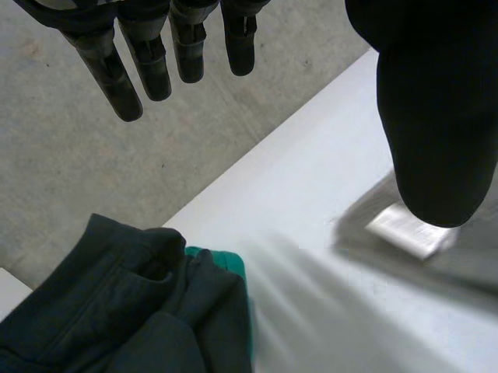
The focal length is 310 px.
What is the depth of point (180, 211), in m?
0.679
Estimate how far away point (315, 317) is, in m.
0.241
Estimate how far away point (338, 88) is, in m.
0.676
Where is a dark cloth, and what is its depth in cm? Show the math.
Position in the image: (130, 305)
Edges: (32, 294), (246, 294)
Apparent span = 246 - 32 = 214 px
True span ≈ 16.1 cm
Depth = focal length · true span / apparent span = 310 · 16.1 / 214 = 23.3 cm
